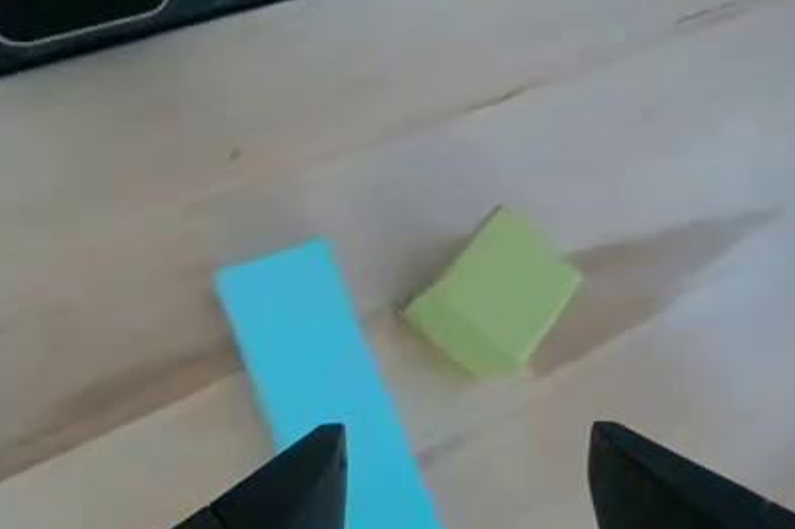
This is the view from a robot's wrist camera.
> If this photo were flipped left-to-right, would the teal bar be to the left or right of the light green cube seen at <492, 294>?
right
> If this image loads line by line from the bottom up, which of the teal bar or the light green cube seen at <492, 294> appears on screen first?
the teal bar
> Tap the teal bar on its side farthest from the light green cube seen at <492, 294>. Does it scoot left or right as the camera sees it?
right
